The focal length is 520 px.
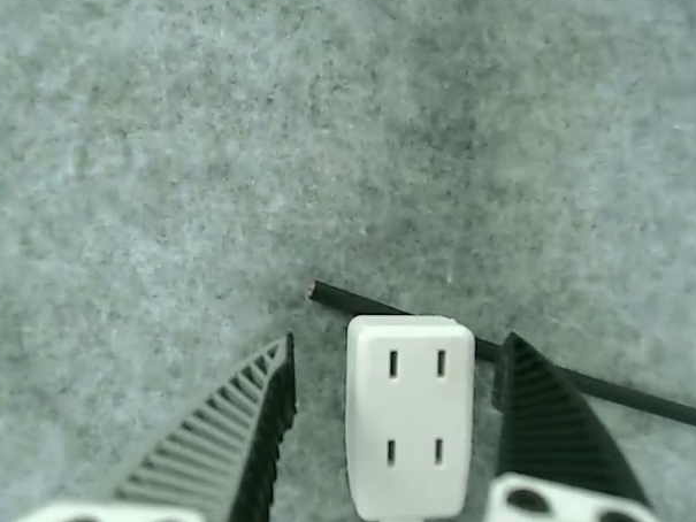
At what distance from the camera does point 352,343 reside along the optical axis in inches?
5.20

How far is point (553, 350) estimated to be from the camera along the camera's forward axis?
0.511 feet

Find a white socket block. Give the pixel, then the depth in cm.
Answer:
[410, 413], 12.6 cm

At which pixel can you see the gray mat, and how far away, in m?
(155, 120), 0.140 m

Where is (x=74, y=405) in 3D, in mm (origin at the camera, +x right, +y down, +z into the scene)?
(-70, 37, 134)

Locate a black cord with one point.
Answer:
[326, 296]

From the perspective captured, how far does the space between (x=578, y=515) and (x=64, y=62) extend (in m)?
0.151

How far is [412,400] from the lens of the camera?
0.414 ft

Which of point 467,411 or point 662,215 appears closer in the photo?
point 467,411

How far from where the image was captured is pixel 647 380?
6.33 inches

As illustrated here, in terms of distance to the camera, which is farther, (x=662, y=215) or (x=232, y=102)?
(x=662, y=215)

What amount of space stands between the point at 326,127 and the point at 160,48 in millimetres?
49

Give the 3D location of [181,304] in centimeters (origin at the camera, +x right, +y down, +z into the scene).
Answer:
(-4.5, 1.2, 13.9)

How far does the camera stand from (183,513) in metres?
0.073

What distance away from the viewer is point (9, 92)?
13.4cm

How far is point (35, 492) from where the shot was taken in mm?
131

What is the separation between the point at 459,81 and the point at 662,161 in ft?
0.231

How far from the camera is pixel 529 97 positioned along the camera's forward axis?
0.519 feet

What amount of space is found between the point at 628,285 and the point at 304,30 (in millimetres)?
124

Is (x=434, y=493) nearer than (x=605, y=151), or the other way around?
(x=434, y=493)
